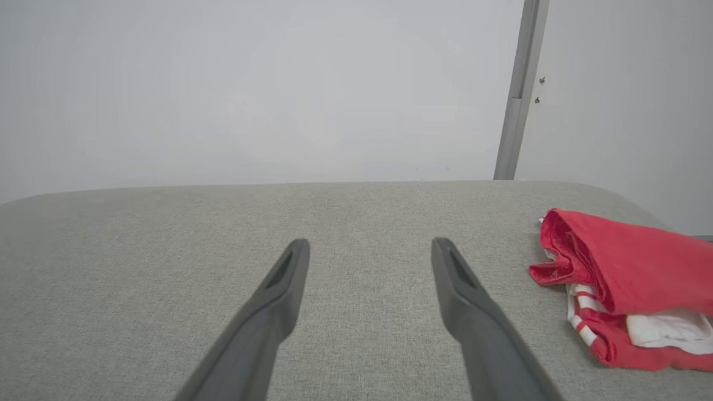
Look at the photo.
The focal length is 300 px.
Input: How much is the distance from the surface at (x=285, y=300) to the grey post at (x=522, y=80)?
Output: 69.3 cm
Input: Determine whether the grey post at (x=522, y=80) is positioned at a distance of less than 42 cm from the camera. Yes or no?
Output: no
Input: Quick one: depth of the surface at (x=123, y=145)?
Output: 61.5 cm
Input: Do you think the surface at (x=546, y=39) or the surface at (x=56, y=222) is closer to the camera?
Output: the surface at (x=56, y=222)
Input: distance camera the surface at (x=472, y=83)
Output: 56.3 cm
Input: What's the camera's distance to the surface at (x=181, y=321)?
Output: 24.7 cm
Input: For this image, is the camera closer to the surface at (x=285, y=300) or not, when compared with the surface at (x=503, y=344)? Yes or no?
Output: no
